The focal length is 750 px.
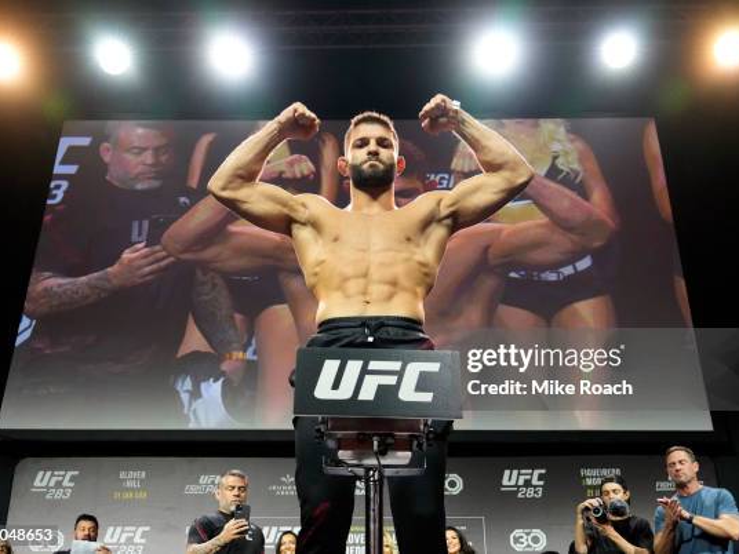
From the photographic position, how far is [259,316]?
254 inches

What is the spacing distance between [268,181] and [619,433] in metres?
3.77

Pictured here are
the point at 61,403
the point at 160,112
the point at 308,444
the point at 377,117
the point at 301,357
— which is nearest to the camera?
the point at 301,357

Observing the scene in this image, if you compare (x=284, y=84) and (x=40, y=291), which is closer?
(x=40, y=291)

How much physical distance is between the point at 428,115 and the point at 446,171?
396 centimetres

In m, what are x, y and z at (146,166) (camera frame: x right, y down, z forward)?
(-2.10, -1.05, 7.11)

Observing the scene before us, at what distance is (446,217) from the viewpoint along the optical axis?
9.85ft

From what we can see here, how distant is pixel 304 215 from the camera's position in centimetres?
300

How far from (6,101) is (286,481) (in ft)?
15.6

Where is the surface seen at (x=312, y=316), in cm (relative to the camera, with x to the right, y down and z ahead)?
(-49, 34, 648)

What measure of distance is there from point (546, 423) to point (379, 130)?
375 centimetres

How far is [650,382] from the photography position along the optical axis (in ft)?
20.1

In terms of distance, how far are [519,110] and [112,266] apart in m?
4.13

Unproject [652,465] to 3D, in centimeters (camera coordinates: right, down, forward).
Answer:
(253, 168, 668)

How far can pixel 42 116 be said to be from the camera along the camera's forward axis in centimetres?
786

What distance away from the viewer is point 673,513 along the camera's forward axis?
3665mm

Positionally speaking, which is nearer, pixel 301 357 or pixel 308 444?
pixel 301 357

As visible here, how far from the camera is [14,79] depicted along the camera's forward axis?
7538mm

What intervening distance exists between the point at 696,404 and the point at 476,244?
88.5 inches

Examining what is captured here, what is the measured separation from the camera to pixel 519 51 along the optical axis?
24.1ft

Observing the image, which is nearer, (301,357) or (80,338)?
(301,357)

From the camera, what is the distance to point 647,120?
23.6 feet

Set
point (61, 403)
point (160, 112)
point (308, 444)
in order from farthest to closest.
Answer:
point (160, 112) > point (61, 403) > point (308, 444)
